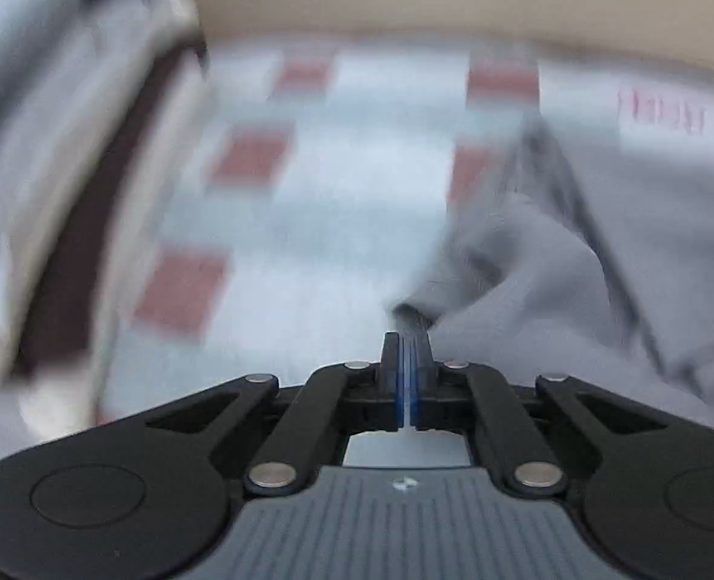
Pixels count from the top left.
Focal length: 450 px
**Estimate how far from the lens the spot at (x=405, y=40) is.**
0.431 meters

**the spot at (x=122, y=382) vs the spot at (x=294, y=438), which is further away**
The spot at (x=122, y=382)

**which one is more distant the spot at (x=130, y=13) or the spot at (x=565, y=6)**
The spot at (x=565, y=6)

**please estimate depth for the spot at (x=252, y=296)**
0.266 meters

**The spot at (x=210, y=461) is how far from the camera?**
0.067 meters

**Not the pixel distance, the real one: how far is the spot at (x=130, y=13) from the spot at (x=122, y=382)?**
0.270 meters

